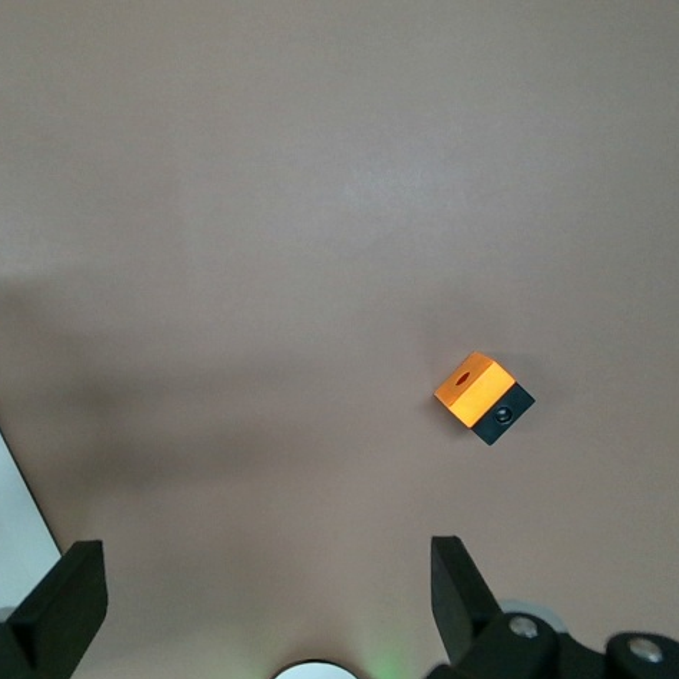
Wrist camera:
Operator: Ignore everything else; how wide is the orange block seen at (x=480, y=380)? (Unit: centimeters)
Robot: 7.0 cm
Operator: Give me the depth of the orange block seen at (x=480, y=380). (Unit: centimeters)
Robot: 58.9 cm
